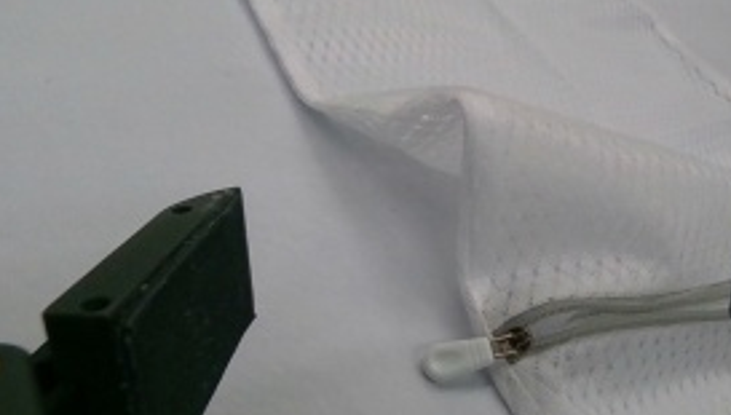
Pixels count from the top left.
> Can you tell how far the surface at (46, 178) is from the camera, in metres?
about 0.185 m
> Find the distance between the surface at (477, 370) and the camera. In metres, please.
about 0.177 m
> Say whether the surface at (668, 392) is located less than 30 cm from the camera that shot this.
yes
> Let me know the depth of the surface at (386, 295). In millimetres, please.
about 186 mm
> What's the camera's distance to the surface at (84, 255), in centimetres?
about 17.1 cm
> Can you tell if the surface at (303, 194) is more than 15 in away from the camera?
no
